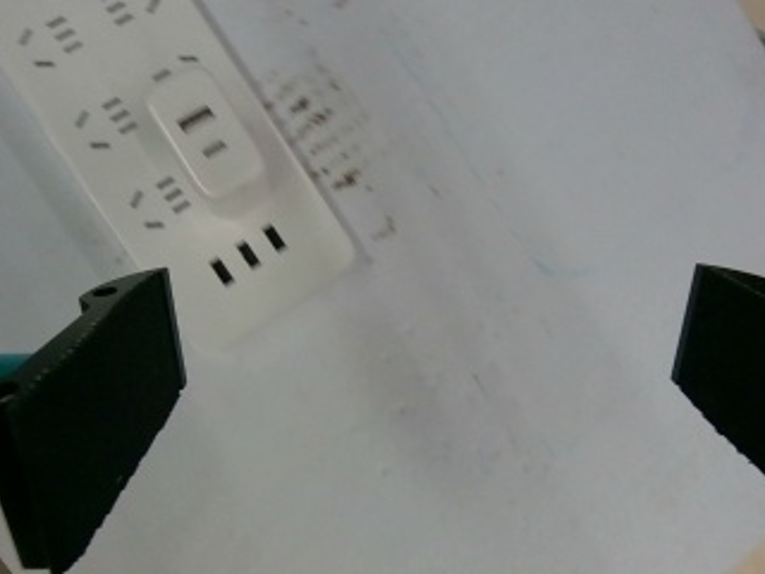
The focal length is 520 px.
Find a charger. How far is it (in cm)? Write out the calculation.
Position in the image: (202, 144)
Endpoints: (173, 78), (238, 189)
Apparent size = sqrt((238 - 173)**2 + (189 - 78)**2) = 129 px
Real size ~ 5.7 cm
Distance = focal length * real size / apparent size = 520 * 5.7 / 129 = 23.0 cm
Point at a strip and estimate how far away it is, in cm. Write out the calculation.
Position in the image: (94, 132)
Endpoints: (80, 181), (243, 77)
Apparent size = sqrt((243 - 80)**2 + (181 - 77)**2) = 193 px
Real size ~ 8.5 cm
Distance = focal length * real size / apparent size = 520 * 8.5 / 193 = 22.9 cm
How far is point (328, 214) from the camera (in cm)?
24.1
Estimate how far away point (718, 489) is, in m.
0.30
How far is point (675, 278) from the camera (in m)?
0.30
